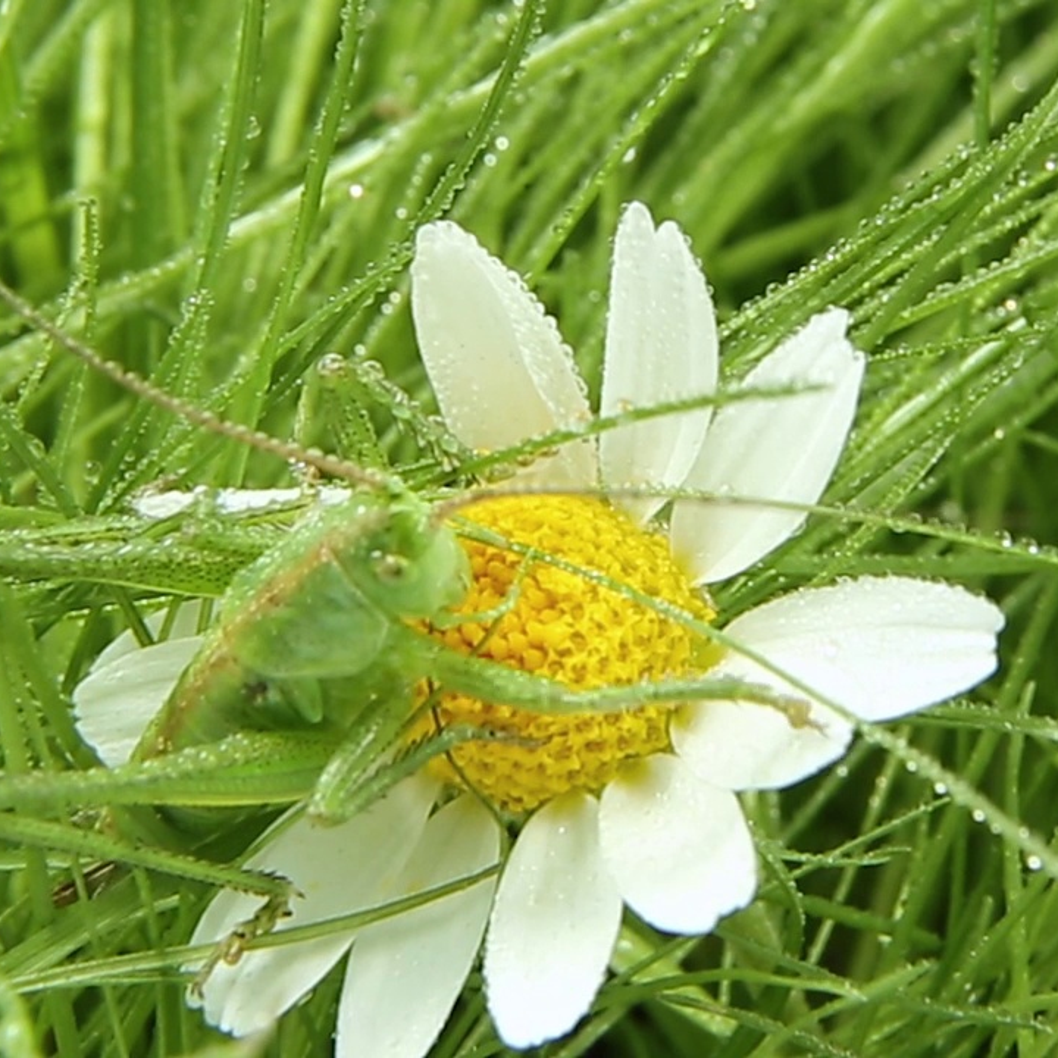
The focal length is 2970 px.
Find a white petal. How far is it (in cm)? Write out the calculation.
Pixel: (656, 356)
Edges: (644, 517), (648, 209)
Apparent size = √((648 − 644)² + (517 − 209)²) = 308 px
Physical size ≈ 1.0 cm
Depth = focal length × physical size ÷ apparent size = 2970 × 1.0 ÷ 308 = 9.6 cm
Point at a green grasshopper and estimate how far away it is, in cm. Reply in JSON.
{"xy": [265, 660], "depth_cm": 9.1}
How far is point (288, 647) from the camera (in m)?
0.091
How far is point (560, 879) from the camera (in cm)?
9.2
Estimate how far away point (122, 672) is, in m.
0.097
